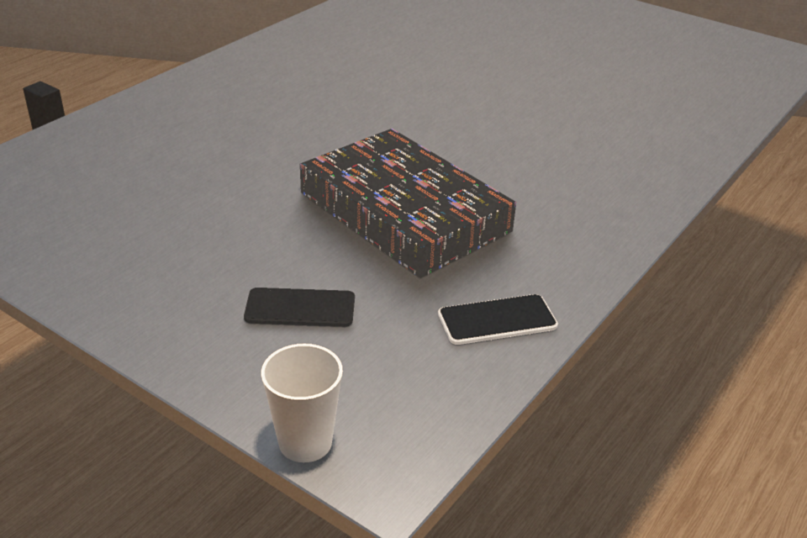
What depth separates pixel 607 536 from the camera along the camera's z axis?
1986mm

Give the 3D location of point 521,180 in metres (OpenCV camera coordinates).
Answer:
(0.195, -0.146, 1.540)

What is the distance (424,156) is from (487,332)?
0.380 meters

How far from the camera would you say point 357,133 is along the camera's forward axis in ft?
5.417

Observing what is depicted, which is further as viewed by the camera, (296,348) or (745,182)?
(745,182)

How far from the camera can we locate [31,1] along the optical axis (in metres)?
3.722

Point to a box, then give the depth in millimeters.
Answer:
[408, 201], 1378 millimeters

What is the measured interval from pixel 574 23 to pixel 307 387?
132.5 centimetres

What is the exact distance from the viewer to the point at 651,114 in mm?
1742

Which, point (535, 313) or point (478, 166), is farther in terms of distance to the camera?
point (478, 166)

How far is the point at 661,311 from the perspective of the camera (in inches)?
102.37

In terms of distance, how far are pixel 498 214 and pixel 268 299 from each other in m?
0.362

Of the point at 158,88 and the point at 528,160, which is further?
the point at 158,88

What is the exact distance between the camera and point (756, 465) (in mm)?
2159

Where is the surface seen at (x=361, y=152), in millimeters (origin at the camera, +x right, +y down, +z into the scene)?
(-68, -185, 1488)

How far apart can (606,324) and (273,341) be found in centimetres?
45.2

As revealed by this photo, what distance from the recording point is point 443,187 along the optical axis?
1.411 meters

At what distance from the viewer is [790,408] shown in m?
2.312
